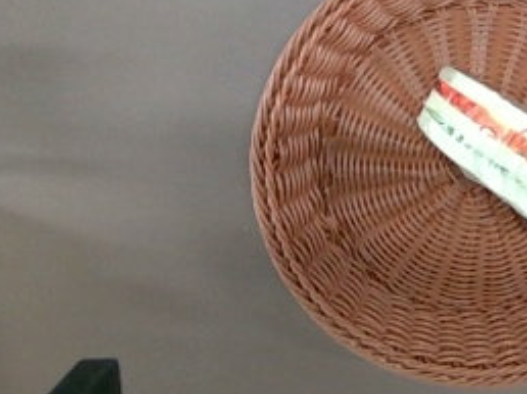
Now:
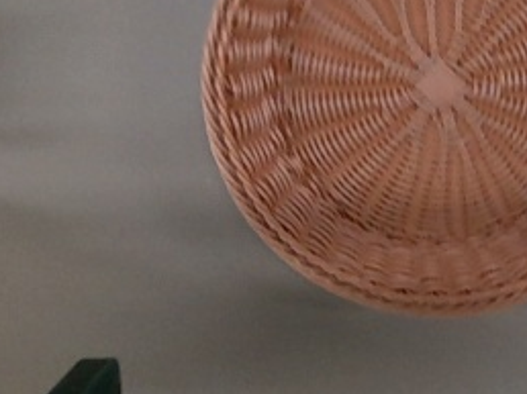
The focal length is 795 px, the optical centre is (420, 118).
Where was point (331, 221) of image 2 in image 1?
[360, 281]
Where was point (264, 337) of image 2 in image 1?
[283, 379]
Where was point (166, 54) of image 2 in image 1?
[217, 103]
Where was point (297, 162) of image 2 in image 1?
[332, 221]
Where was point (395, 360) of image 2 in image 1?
out of view
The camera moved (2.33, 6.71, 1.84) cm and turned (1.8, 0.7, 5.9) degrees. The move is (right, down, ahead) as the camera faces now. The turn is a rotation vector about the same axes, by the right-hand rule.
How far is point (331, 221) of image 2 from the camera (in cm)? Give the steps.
Same point in image 1: (360, 281)
Lens distortion: small
With the camera's turn undone = (360, 281) rotated by (-1.8, -0.7, -5.9) degrees = (368, 313)
Disparity in y = 313 − 221 = 92 px
Pixels from centre = 313 − 118 = 195 px
Depth = (focal length × move down − pixels from centre × move ahead) / disparity = (795 × 6.71 − 195 × 1.84) / 92 = (5334.45 − 358.8) / 92 = 4975.65 / 92 = 54.1 cm
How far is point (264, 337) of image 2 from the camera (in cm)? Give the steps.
Same point in image 1: (283, 379)
Lens distortion: small
With the camera's turn undone = (283, 379) rotated by (-1.8, -0.7, -5.9) degrees = (301, 421)
Disparity in y = 421 − 337 = 84 px
Pixels from centre = 421 − 118 = 303 px
Depth = (focal length × move down − pixels from centre × move ahead) / disparity = (795 × 6.71 − 303 × 1.84) / 84 = (5334.45 − 557.52) / 84 = 4776.93 / 84 = 56.9 cm
